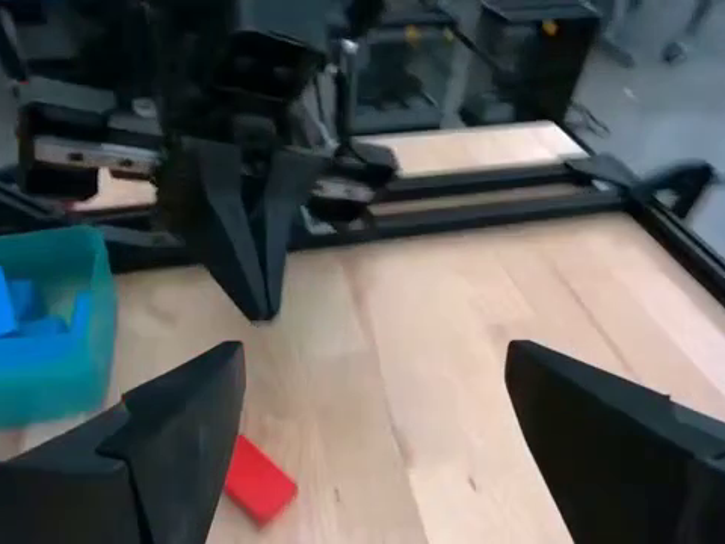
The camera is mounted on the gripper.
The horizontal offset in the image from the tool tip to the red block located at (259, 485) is 0.05m to the left.
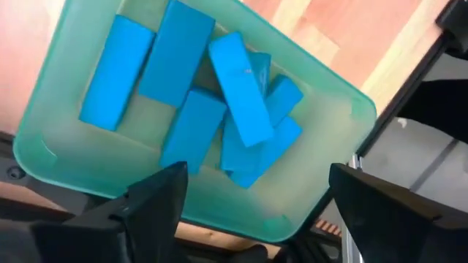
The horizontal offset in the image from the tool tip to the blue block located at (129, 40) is 0.08m to the left.
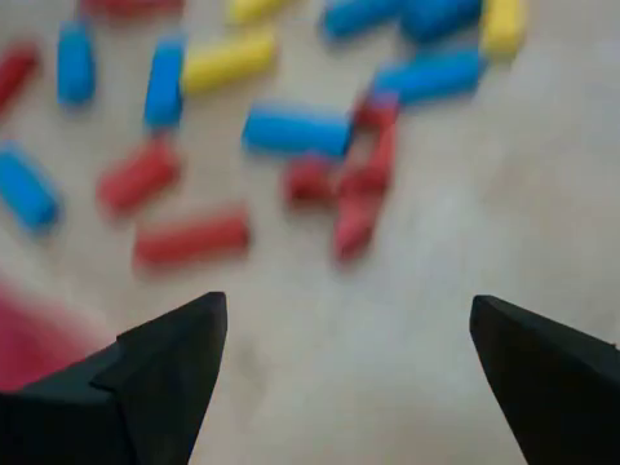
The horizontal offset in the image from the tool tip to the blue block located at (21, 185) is 0.23m to the left.
